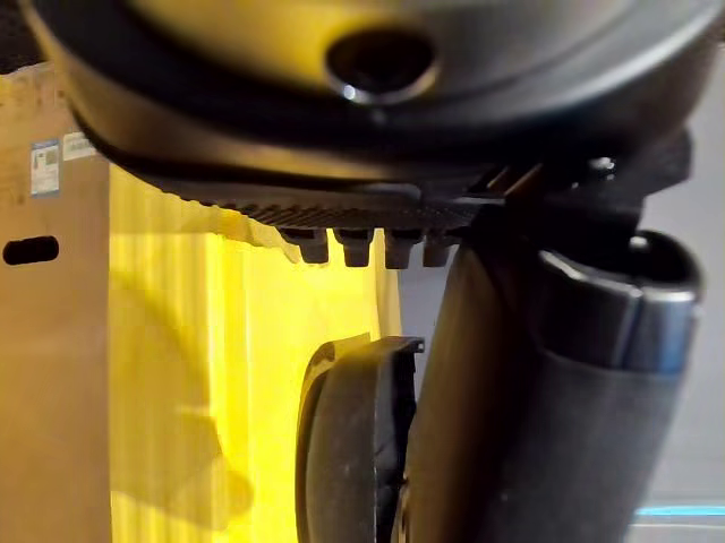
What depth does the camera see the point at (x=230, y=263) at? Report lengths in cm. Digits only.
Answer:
11.8
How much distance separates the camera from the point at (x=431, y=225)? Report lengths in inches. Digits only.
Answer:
3.0
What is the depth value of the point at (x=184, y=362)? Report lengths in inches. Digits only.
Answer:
4.5
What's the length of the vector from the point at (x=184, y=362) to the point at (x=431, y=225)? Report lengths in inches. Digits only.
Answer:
3.7
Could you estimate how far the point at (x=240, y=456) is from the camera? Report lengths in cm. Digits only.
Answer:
11.9
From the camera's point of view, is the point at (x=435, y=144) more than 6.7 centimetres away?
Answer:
no
